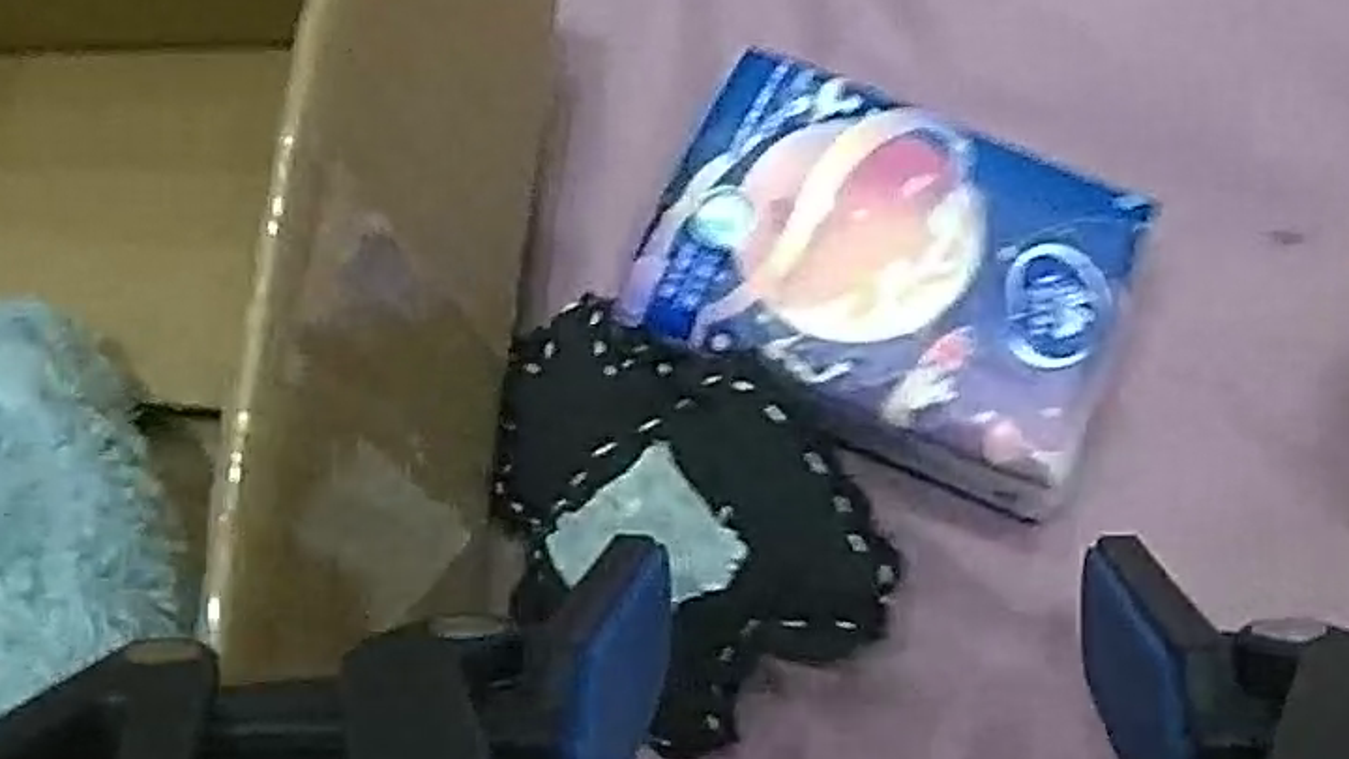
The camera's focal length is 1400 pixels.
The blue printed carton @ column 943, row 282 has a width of 7 cm.
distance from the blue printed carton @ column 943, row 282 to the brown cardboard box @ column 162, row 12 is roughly 15 cm
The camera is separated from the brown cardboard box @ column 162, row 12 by 22 cm.
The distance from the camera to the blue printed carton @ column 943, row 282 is 21 cm.
